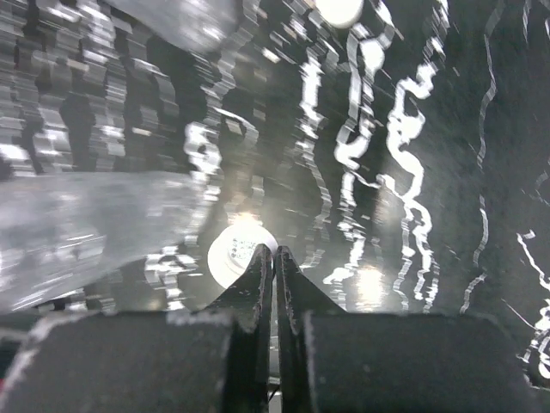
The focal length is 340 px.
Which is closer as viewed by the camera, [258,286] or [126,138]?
[258,286]

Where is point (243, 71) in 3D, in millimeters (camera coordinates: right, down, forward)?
(-29, -116, 281)

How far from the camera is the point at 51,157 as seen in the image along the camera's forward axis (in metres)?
0.340

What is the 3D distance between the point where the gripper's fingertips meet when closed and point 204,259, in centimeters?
18.1

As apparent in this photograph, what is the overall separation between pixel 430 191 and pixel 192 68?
0.223 meters

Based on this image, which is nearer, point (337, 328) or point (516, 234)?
point (337, 328)

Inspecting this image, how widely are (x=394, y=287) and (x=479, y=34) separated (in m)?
0.199

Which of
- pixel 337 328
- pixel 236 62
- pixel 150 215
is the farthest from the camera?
pixel 236 62

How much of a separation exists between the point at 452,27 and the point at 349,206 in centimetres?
15.1

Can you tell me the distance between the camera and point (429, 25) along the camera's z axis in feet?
0.801

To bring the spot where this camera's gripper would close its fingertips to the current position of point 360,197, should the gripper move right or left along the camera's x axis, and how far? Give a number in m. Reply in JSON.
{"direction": "right", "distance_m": 0.068}

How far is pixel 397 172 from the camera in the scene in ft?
0.865

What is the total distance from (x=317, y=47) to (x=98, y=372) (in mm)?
278

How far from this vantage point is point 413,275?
0.272 metres

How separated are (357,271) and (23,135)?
1.181 ft

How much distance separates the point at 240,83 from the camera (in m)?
0.283

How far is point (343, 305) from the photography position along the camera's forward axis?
0.950 ft

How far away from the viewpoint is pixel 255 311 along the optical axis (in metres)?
0.080

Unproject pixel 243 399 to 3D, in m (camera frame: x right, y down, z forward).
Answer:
(-0.006, 0.031, 0.055)

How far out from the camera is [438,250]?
26.5 cm

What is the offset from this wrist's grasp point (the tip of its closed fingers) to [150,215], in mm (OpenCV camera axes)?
(-84, -16, 78)

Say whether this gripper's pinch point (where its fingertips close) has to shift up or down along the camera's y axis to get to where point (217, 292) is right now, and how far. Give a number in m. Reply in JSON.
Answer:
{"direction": "down", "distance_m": 0.059}

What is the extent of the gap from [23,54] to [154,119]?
15.8 centimetres

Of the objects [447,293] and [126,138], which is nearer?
[447,293]

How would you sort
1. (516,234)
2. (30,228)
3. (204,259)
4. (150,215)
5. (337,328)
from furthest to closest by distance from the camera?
(204,259) → (516,234) → (150,215) → (30,228) → (337,328)

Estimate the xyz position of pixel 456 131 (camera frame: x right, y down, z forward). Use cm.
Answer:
(13.3, -5.9, 25.0)

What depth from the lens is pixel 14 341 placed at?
1.282ft
